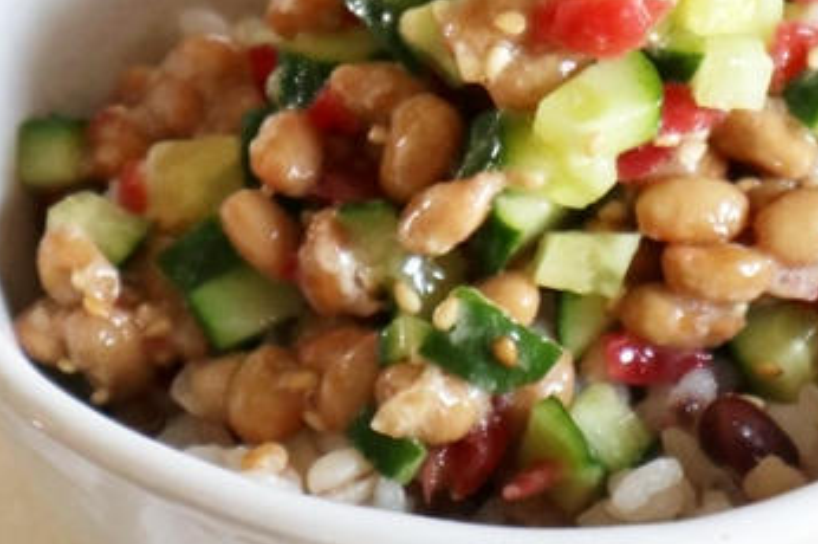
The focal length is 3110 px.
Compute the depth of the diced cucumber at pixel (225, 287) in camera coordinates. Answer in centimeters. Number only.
29.5
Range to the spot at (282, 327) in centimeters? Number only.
29.8
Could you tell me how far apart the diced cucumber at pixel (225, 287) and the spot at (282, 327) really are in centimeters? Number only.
0.7
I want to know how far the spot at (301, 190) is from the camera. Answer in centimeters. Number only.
29.3
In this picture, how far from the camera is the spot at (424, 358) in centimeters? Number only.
27.7
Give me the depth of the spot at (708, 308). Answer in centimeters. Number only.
28.4
